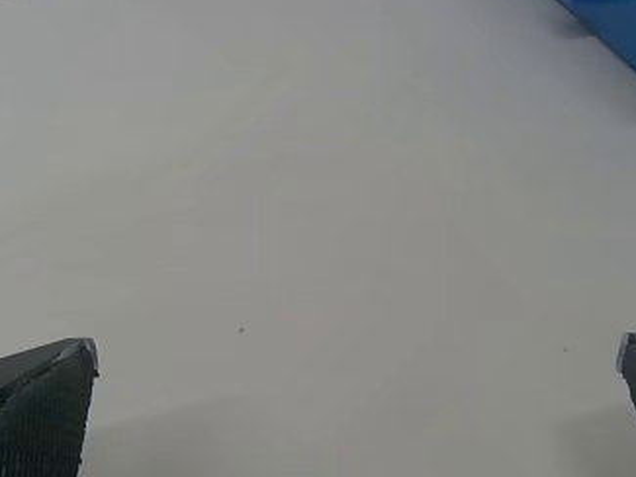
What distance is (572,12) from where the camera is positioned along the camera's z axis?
232mm

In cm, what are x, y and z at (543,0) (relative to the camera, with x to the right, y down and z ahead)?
(7.0, -7.4, 24.7)

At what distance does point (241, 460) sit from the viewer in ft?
0.368

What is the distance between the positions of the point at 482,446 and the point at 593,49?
0.144m

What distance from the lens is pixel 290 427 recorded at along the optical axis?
0.118 meters

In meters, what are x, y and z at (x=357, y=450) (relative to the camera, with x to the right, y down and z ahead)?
(0.006, 0.032, 0.115)

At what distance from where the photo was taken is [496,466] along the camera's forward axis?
0.369 ft

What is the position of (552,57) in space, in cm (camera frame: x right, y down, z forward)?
(6.4, -4.9, 21.7)

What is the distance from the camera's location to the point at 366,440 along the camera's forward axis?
0.117 meters

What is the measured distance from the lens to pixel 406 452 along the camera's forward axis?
4.53 inches

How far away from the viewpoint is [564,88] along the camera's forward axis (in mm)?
203

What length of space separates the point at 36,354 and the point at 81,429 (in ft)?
0.035

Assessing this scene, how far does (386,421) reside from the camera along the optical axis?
0.392 feet

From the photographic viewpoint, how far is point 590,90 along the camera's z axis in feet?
0.662
